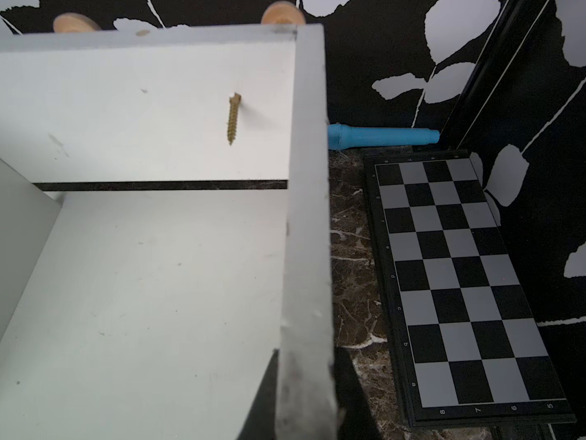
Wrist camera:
Input: Is the gripper's aim off the blue tube by no more than 5 centimeters? Format: JSON
Output: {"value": false}
Input: If the hand keeps moving straight where it points, how far until the fingertips are level with the checkered board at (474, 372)? In centimeters, please. Format: JSON
Output: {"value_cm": 14.4}
Input: How far must the end effector travel sideways and vertically to aim directly at the checkered board? In centimeters, please. Format: JSON Use signs: + is right and up.
Output: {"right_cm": 19.2, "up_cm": -22.4}
